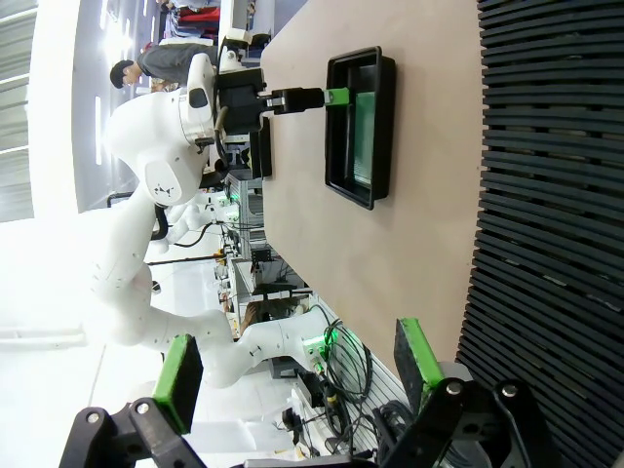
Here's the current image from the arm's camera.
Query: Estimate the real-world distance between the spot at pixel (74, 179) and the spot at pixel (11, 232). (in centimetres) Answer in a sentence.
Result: The estimated distance from the spot at pixel (11, 232) to the spot at pixel (74, 179) is 107 centimeters.
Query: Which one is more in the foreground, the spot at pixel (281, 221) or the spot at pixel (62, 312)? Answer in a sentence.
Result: Between the spot at pixel (62, 312) and the spot at pixel (281, 221), the nearer to the camera turns out to be the spot at pixel (281, 221).
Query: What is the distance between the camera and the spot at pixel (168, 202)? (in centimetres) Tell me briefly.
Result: The spot at pixel (168, 202) sits 48 centimeters from the camera.
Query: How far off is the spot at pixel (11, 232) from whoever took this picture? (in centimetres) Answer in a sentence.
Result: Measured from the camera, the spot at pixel (11, 232) is 309 centimeters away.
